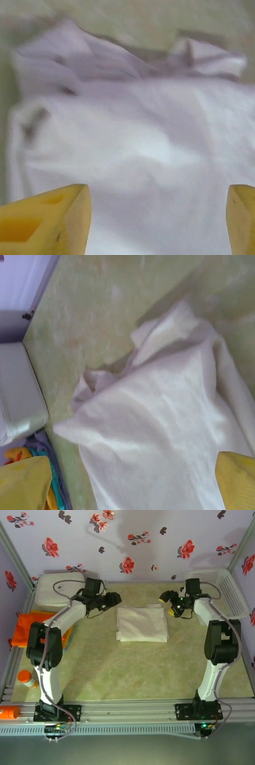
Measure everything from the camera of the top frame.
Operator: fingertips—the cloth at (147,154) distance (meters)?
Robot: 0.140 meters
